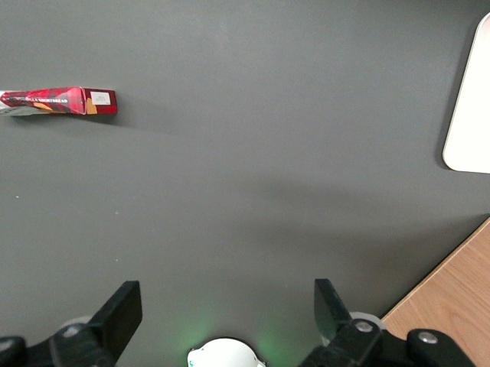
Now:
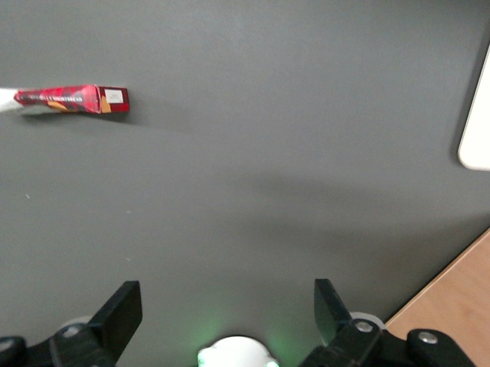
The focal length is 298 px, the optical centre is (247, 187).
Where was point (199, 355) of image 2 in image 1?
[189, 357]
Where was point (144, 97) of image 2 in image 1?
[131, 99]
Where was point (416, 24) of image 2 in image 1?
[398, 28]
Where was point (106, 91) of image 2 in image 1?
[92, 93]
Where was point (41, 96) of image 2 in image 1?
[27, 98]
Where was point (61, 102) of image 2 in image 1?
[47, 104]
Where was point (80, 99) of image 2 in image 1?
[65, 100]
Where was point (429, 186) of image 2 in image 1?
[415, 189]
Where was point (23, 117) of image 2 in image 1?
[11, 118]
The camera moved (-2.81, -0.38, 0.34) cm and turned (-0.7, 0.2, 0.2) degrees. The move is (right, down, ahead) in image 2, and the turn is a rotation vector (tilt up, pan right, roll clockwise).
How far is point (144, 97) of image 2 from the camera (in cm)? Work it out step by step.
In image 1: (131, 99)
Lens distortion: small
With the camera's turn undone = (131, 99) rotated by (0.7, -0.2, -0.2) degrees = (129, 95)
Shift in x = 129 - 144 = -15 px
Pixels from centre = 129 - 247 = -118 px
Depth = (focal length * move right - pixels from centre * move ahead) / shift = (298 * (-2.81) - (-118) * 0.34) / (-15) = (-837.38 - (-40.12)) / (-15) = -797.26 / (-15) = 53.2 cm
